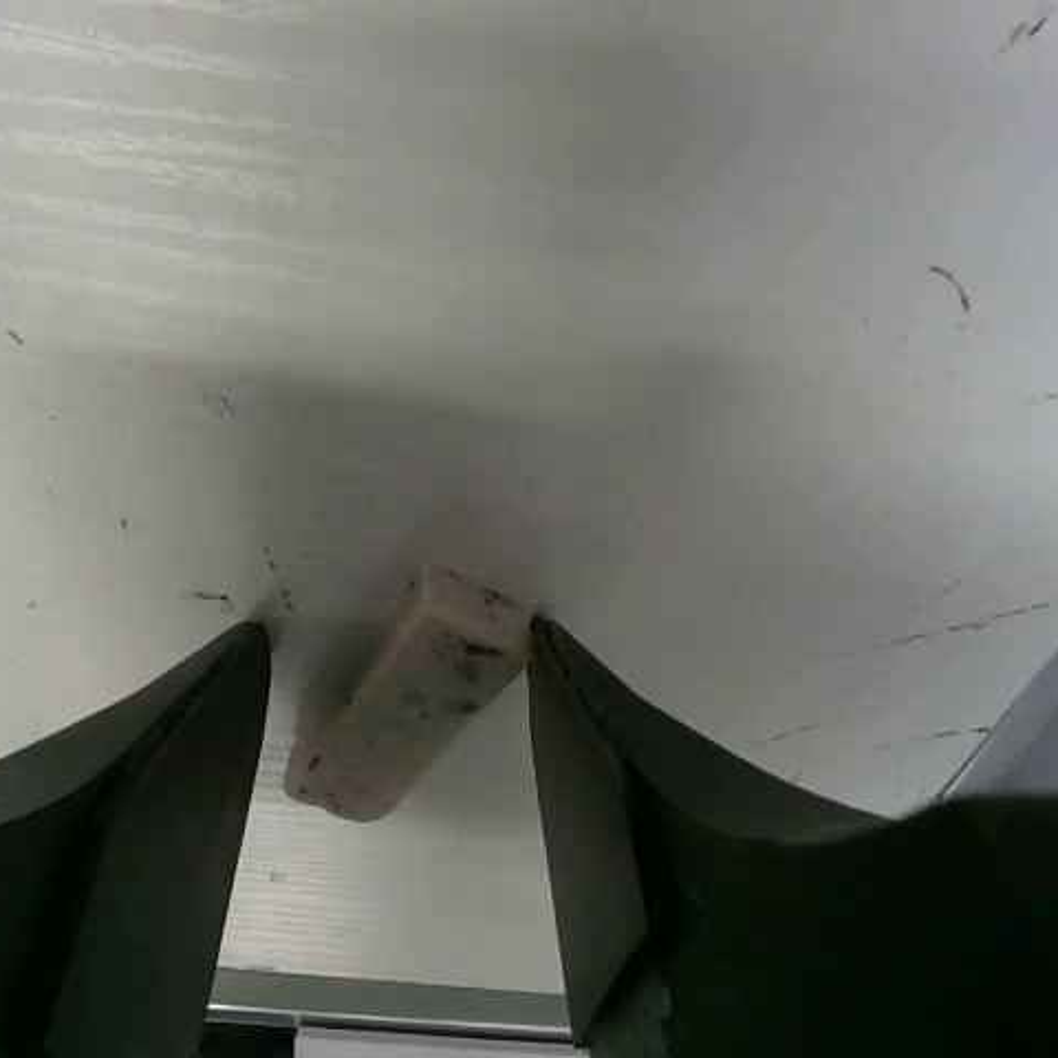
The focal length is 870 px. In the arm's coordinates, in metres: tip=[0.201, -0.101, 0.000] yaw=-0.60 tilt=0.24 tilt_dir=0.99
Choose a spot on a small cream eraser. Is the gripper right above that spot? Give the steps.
Small cream eraser: at (400, 702)
Going straight down, the gripper lands at: (396, 638)
Gap right in the image ≈ 0.001 m
Gap up in the image ≈ -0.003 m
Image right, in the arm's axes = (cos(yaw), sin(yaw)) = (cos(-0.60), sin(-0.60)) = (0.825, -0.565)
Image up, in the arm's axes = (-sin(yaw), cos(yaw)) = (0.565, 0.825)
Move = gap right * image right + gap up * image up = 0.001 * (0.825, -0.565) + (-0.003) * (0.565, 0.825) = (-0.001, -0.003) m
Goal = tip + move = (0.201, -0.101) + (-0.001, -0.003) = (0.200, -0.104) m
Distance to move = sqrt((-0.001)^2 + (-0.003)^2) = 0.003 m
Lined up (within 0.02 m)? 0.003 < 0.02, so yes
